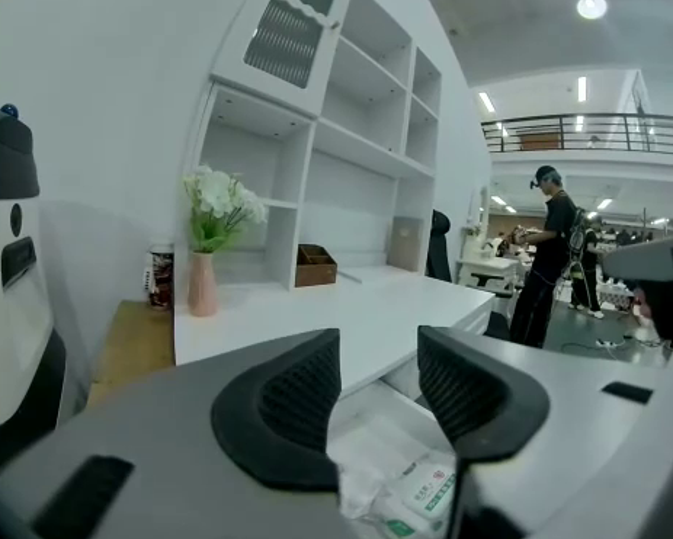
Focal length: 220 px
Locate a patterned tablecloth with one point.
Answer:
No patterned tablecloth in view.
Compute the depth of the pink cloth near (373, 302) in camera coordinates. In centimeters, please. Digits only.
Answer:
Not found.
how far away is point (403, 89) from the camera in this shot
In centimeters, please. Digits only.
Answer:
66.9
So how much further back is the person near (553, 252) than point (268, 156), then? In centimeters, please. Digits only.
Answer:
53.2
